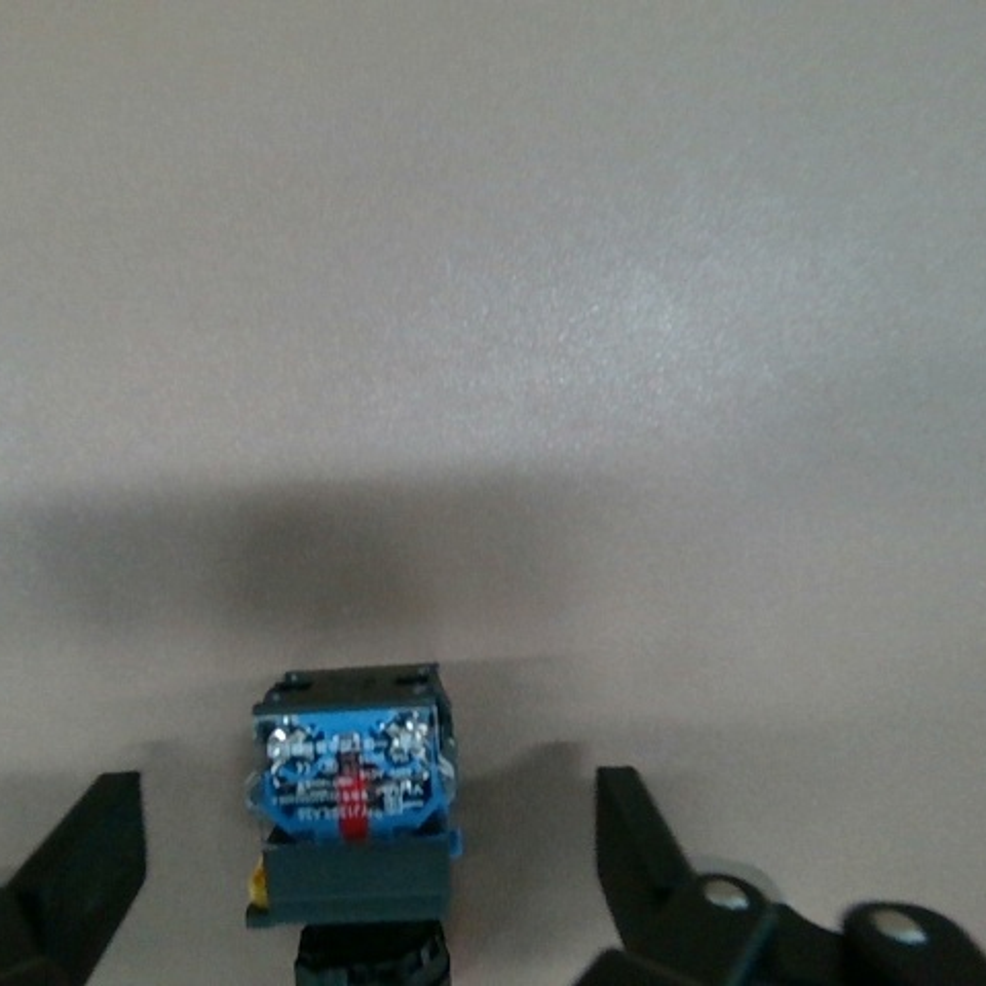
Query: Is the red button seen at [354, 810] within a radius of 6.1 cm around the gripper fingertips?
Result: Yes
